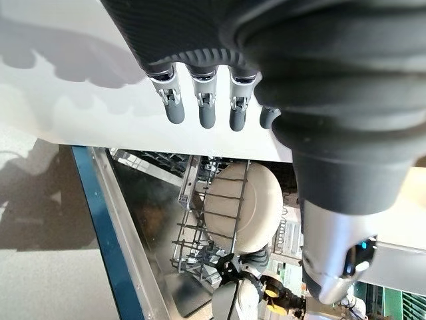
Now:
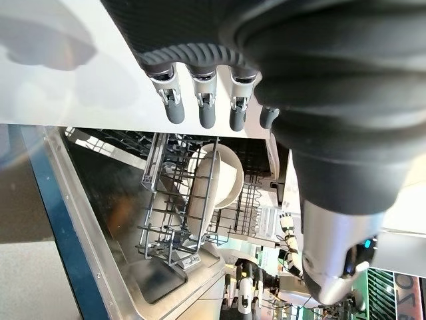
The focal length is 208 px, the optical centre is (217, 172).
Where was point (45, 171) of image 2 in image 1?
[93, 187]
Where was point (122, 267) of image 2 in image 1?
[158, 278]
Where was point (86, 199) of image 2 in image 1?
[128, 213]
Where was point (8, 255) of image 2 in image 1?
[51, 260]
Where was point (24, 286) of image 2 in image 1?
[63, 291]
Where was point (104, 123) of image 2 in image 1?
[147, 146]
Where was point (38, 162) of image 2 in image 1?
[87, 178]
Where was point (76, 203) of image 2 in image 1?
[119, 216]
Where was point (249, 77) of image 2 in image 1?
on the gripper
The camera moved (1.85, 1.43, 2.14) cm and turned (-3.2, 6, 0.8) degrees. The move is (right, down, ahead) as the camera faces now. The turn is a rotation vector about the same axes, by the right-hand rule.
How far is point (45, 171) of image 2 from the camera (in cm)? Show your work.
In image 1: (93, 187)
Lens distortion: small
Without the rotation = (93, 187) rotated by (3.2, -6, -0.8) degrees = (62, 178)
Disparity in x = 62 - 45 = 17 px
Pixels from centre = 62 - 217 = -155 px
Depth = (focal length × move right - pixels from centre × move ahead) / disparity = (208 × 1.85 - (-155) × 2.14) / 17 = (384.8 - (-331.7)) / 17 = 716.5 / 17 = 42.1 cm
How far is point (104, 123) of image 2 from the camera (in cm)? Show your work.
In image 1: (147, 146)
Lens distortion: small
Without the rotation = (147, 146) rotated by (3.2, -6, -0.8) degrees = (121, 134)
Disparity in x = 121 - 104 = 17 px
Pixels from centre = 121 - 217 = -96 px
Depth = (focal length × move right - pixels from centre × move ahead) / disparity = (208 × 1.85 - (-96) × 2.14) / 17 = (384.8 - (-205.44)) / 17 = 590.24 / 17 = 34.7 cm
